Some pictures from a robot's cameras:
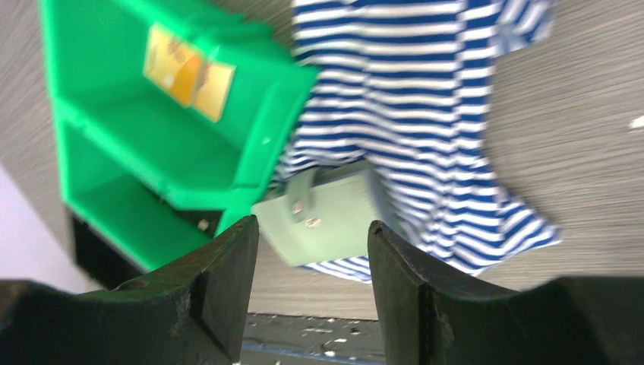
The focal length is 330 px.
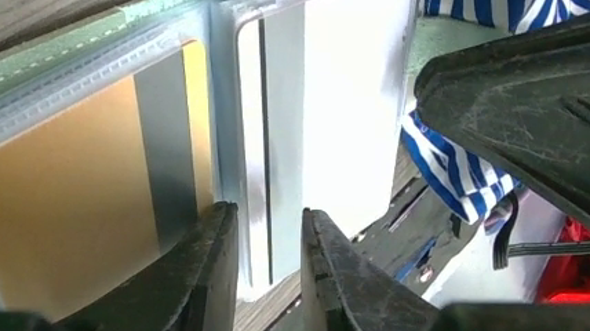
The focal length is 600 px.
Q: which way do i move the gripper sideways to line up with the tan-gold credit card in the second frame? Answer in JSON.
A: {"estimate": "left"}
